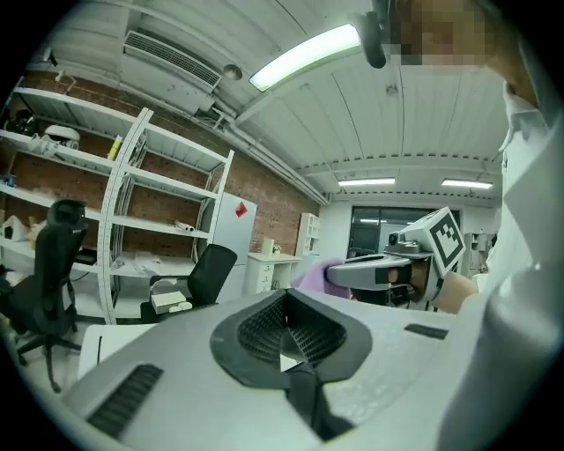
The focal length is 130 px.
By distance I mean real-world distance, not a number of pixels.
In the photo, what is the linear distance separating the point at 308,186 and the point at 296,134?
144.1cm

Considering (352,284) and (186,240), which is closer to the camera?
(352,284)

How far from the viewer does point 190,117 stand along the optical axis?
1331 millimetres

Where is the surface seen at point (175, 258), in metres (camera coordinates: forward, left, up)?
(1.411, 1.383, -0.447)

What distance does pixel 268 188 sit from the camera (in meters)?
2.823

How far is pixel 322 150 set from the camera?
2400 mm

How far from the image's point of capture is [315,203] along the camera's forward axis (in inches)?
182.76

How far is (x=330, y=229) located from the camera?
176.74 inches

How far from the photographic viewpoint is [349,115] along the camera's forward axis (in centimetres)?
145.2

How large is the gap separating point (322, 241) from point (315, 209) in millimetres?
1182

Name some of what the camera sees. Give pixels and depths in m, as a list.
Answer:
- cloth [307, 276]: 0.169 m

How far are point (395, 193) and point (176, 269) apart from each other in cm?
517.2

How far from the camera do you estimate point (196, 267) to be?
1000 mm

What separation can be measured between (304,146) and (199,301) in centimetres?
285.2

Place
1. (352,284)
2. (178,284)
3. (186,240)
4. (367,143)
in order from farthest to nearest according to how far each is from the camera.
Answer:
1. (367,143)
2. (186,240)
3. (178,284)
4. (352,284)

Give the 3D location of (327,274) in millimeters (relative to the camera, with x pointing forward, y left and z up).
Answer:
(169, -59, -69)

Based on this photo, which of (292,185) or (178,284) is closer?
(178,284)

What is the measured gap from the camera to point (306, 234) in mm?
3674
